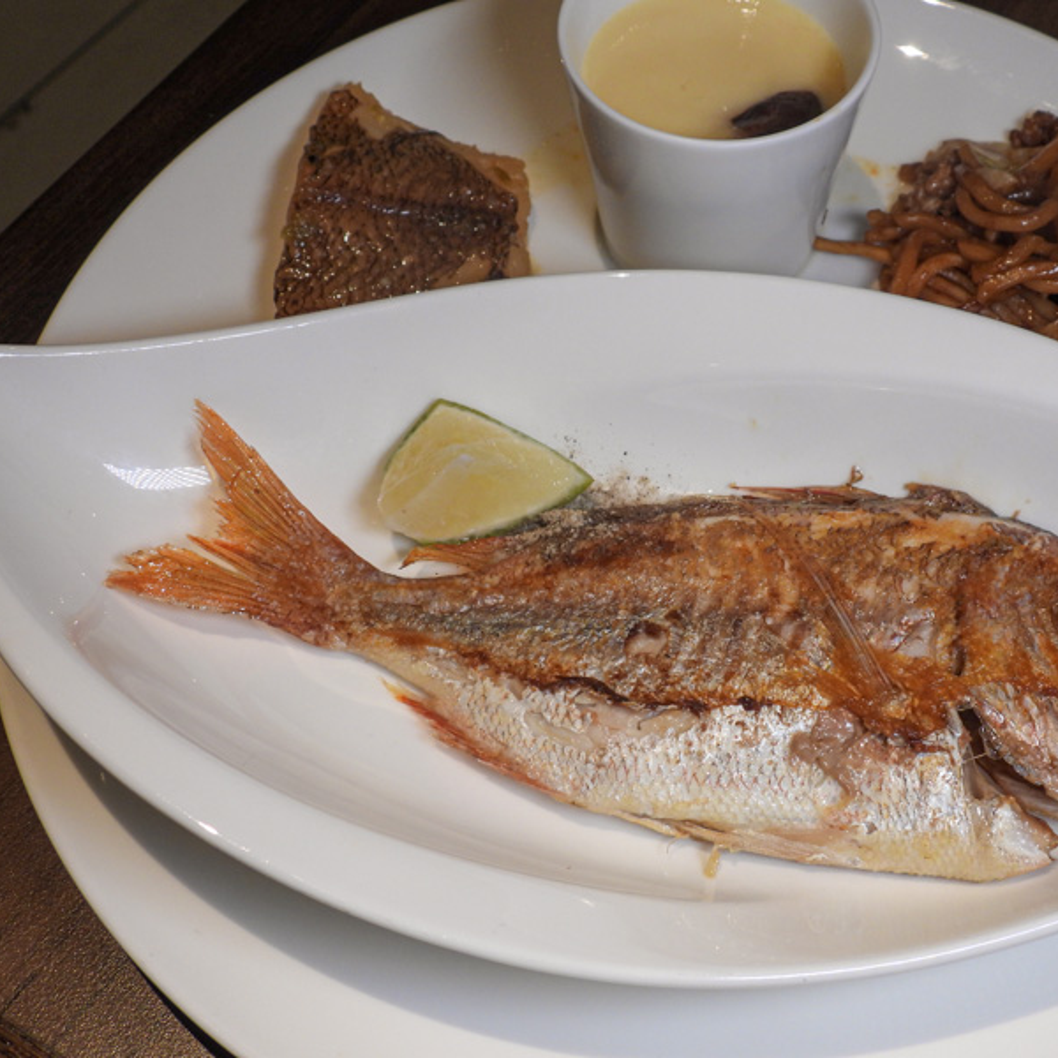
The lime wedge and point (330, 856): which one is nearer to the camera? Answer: Point (330, 856) is closer.
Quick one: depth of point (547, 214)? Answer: I'd say 38.0 cm.
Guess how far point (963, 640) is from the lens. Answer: Estimated at 29.5 cm.
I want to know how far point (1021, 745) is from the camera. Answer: Maybe 28.9 cm.
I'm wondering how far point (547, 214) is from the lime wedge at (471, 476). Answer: That's roughly 8.9 cm.
